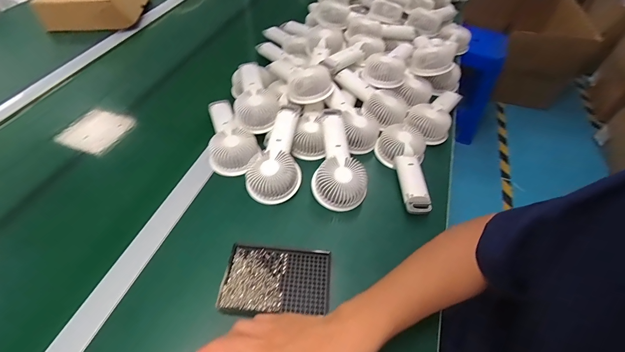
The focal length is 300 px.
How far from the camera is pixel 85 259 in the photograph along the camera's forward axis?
3.178 ft

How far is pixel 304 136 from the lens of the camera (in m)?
0.548

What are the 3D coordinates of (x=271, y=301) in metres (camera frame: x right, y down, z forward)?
(-0.053, 0.161, 0.389)

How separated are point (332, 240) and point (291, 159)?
14.8 cm

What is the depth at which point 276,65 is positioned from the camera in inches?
25.92

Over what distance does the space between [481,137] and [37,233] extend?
1953mm

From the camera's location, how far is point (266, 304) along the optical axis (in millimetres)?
387

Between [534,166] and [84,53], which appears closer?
[84,53]

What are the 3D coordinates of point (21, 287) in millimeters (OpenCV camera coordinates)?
(-791, 303, 826)

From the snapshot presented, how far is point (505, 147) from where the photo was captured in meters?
1.622

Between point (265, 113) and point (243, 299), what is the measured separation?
31.8cm

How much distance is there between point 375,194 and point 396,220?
2.23 inches

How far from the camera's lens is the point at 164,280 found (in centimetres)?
49.8

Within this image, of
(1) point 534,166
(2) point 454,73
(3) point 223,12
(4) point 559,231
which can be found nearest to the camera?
(4) point 559,231

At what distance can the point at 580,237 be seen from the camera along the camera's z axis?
0.842 feet

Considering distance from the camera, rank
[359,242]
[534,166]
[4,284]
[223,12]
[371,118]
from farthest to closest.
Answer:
[534,166], [223,12], [4,284], [371,118], [359,242]

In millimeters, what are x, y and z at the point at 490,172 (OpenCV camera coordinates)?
(1014, -21, 1736)

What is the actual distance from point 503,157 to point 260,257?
1.612 meters

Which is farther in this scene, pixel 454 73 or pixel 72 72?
pixel 72 72

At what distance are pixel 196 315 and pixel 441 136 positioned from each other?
0.550 meters

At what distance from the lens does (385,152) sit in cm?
55.7

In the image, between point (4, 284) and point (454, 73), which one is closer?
point (454, 73)

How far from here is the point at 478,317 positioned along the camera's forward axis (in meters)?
0.384
